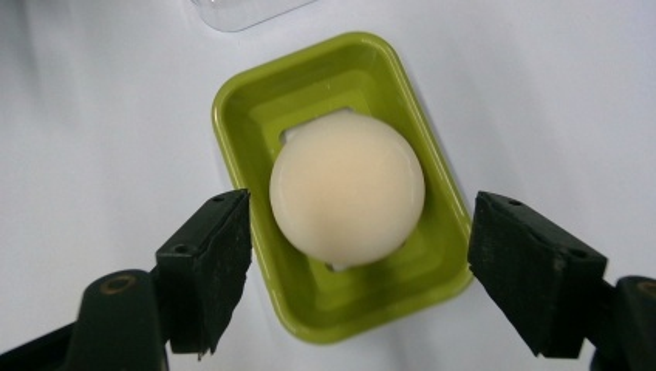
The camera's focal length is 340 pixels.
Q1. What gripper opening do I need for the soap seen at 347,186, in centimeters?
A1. Side to side, the width of the soap seen at 347,186 is about 6.5 centimeters.

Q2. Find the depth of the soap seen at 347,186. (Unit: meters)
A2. The z-distance from the camera to the soap seen at 347,186 is 0.138 meters.

